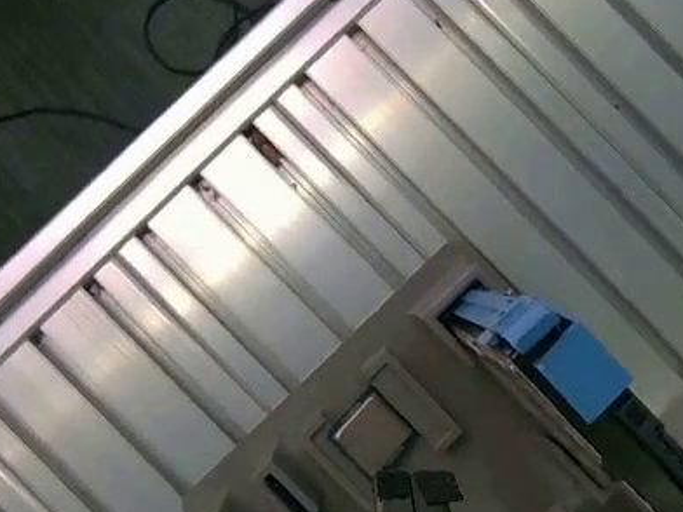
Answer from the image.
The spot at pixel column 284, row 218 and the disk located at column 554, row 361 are 0.197 metres apart.
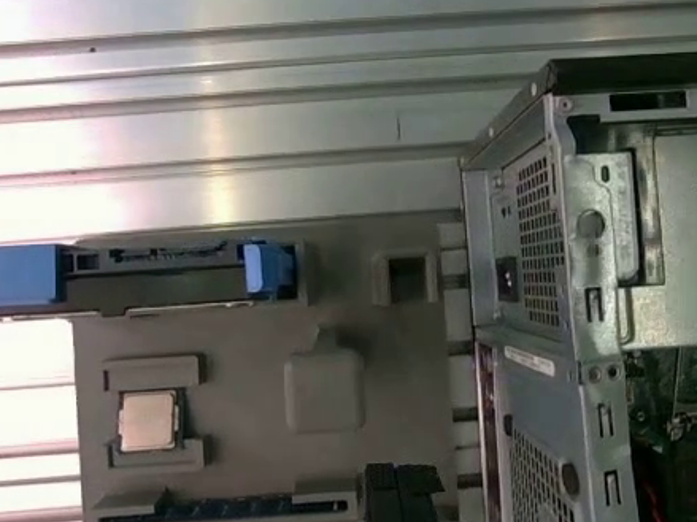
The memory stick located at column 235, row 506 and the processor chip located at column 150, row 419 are 0.069 metres apart.
